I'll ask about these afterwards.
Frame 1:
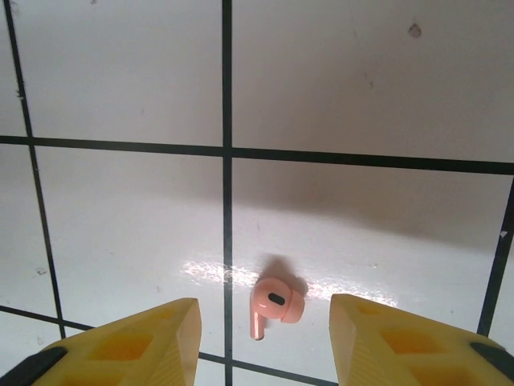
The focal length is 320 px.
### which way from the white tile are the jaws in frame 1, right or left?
right

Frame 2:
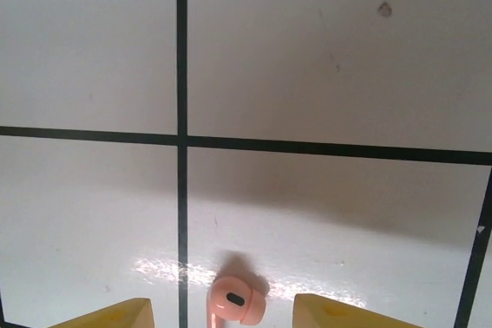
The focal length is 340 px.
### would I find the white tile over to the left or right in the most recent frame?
left

